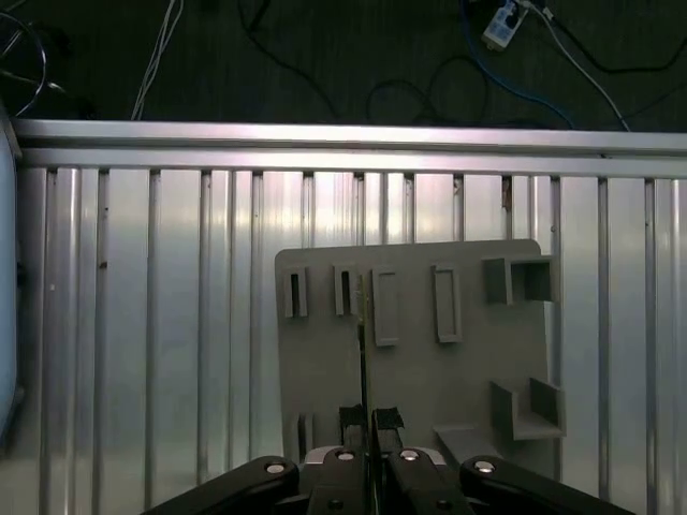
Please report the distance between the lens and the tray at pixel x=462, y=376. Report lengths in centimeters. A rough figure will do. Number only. 33
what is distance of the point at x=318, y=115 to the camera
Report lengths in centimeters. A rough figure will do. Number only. 117
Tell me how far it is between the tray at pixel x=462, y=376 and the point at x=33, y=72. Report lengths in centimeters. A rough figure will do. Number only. 135
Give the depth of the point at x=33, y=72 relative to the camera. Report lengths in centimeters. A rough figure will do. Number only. 112
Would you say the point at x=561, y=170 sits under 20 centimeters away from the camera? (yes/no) no
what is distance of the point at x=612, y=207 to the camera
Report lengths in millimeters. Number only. 342
